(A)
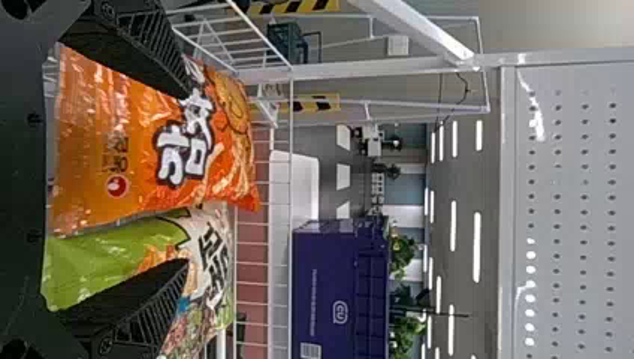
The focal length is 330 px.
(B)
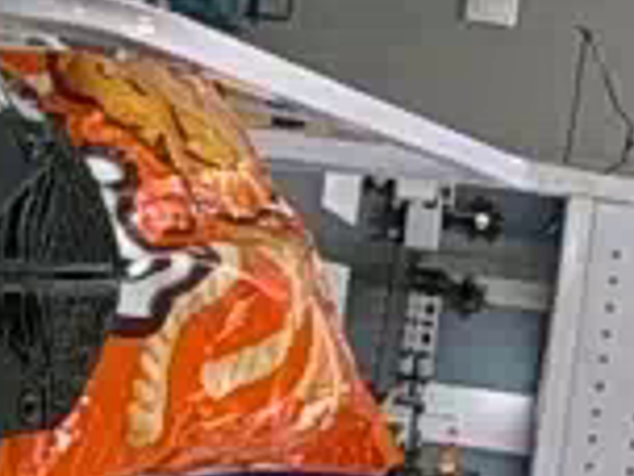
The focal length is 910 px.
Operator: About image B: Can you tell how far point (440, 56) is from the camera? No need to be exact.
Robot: 86 in
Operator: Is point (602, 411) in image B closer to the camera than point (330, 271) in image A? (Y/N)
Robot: Y
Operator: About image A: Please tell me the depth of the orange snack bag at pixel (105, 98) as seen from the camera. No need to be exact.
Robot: 8 in
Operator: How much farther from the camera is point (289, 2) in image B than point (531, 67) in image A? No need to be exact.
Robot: 74 in
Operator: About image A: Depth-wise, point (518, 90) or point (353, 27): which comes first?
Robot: point (518, 90)
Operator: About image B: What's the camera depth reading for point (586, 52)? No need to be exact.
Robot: 84 in
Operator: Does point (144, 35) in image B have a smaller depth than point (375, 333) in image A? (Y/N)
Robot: Y
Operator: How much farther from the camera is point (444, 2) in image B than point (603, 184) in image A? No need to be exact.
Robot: 74 in
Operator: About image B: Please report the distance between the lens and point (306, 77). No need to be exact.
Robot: 16 in
